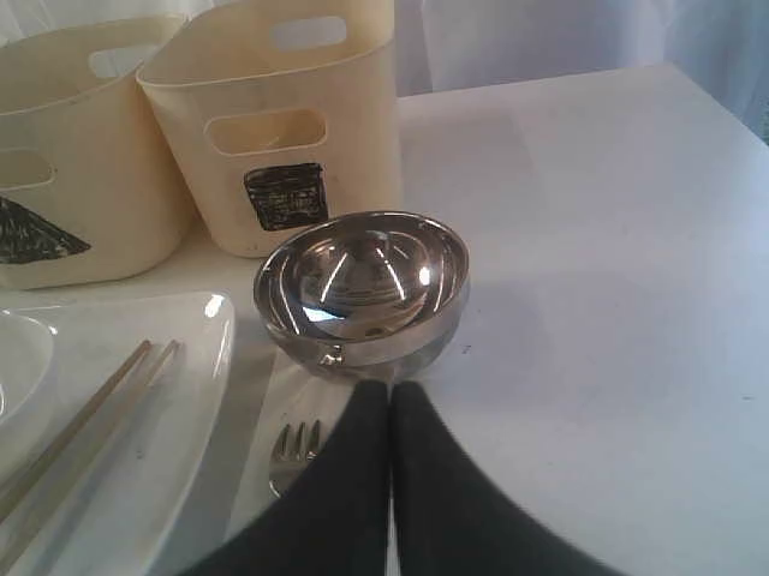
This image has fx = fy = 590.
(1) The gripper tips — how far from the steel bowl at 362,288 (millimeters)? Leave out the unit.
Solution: 250
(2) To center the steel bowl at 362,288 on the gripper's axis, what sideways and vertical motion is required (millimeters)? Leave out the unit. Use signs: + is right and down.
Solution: (-12, 71)
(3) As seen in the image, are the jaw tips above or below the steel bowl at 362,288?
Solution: below
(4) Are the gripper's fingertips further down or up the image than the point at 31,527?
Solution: up
